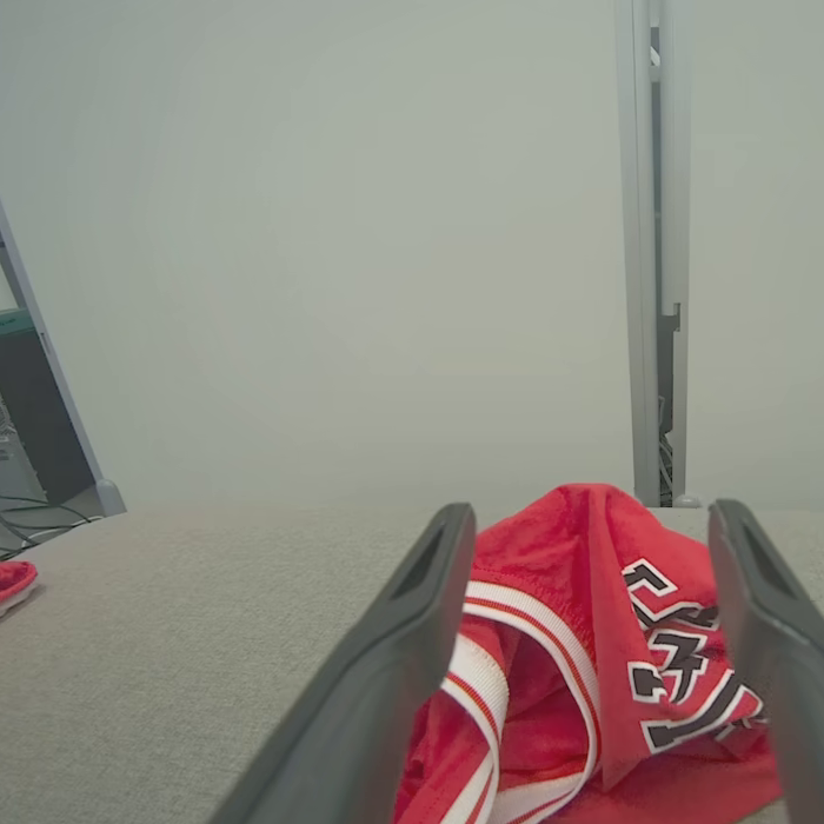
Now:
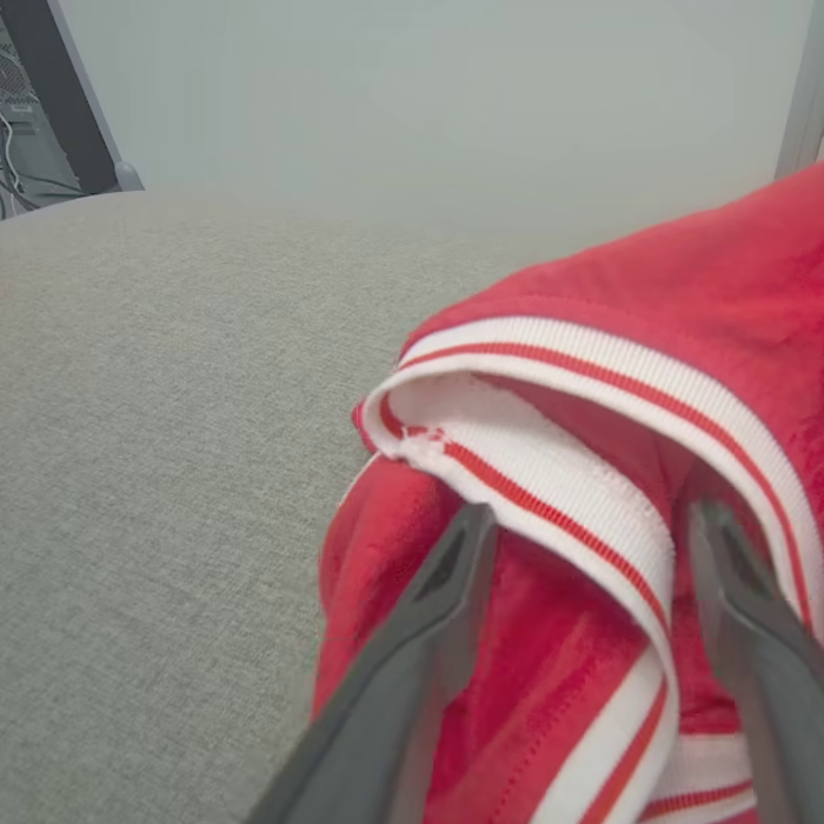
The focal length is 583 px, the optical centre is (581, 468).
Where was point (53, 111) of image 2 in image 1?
[29, 438]
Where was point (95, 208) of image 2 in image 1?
[116, 529]
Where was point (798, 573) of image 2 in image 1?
[573, 667]
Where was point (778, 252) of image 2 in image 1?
[544, 527]
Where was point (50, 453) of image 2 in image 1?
[136, 708]
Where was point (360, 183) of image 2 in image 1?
[317, 470]
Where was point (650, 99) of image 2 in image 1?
[534, 387]
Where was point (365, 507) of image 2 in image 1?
hidden
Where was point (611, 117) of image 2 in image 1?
[509, 401]
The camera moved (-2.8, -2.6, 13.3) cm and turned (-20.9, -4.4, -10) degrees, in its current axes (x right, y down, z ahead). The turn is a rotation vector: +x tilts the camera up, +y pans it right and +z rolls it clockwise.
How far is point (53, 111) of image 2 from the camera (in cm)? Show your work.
In image 1: (29, 438)
Lens distortion: too large to triangulate
Depth by eye ≈ 132.2 cm
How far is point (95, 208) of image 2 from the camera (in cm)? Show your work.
In image 1: (116, 529)
Lens distortion: too large to triangulate
Depth by eye ≈ 40.9 cm
